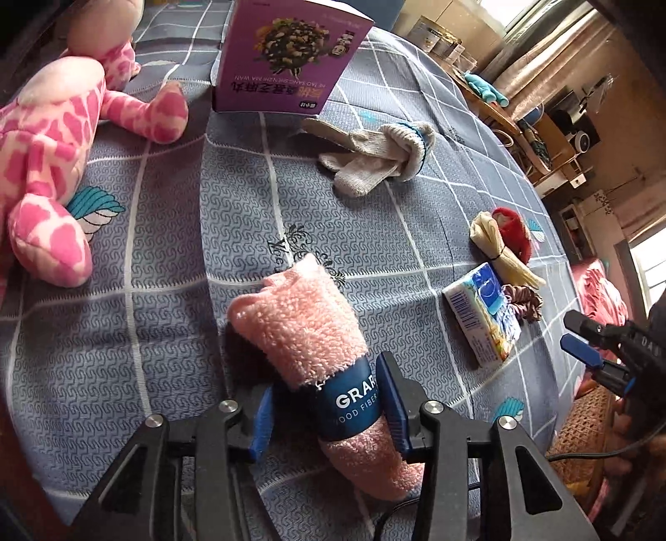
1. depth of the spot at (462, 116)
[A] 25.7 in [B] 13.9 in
B
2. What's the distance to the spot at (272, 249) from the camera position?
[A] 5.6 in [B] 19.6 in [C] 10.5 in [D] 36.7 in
A
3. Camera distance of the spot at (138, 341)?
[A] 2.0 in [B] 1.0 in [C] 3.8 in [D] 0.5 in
C
